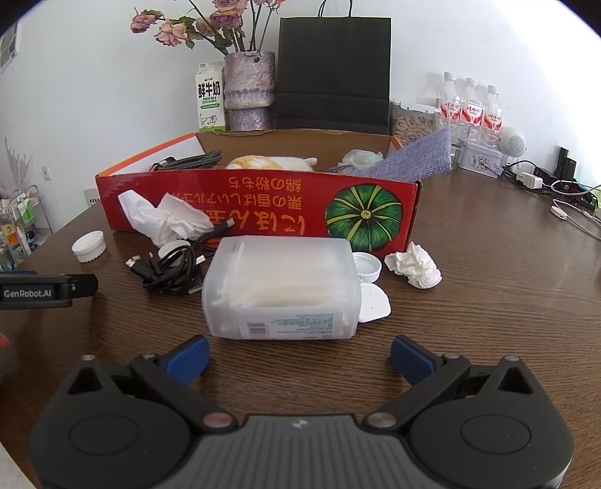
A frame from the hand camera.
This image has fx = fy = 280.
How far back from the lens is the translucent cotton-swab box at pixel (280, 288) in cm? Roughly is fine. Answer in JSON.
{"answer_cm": 14}
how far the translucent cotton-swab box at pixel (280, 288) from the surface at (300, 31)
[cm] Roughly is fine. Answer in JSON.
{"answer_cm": 63}
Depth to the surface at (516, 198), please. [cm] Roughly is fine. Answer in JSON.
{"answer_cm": 40}
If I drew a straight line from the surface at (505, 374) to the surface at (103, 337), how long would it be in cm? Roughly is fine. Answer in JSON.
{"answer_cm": 23}
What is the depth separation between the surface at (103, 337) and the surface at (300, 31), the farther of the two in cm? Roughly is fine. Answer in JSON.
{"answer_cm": 29}
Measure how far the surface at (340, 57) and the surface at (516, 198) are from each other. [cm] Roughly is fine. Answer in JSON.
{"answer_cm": 46}
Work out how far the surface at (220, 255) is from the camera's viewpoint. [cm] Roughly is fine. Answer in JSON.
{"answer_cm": 16}
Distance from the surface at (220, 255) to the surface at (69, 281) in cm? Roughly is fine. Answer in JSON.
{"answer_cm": 12}
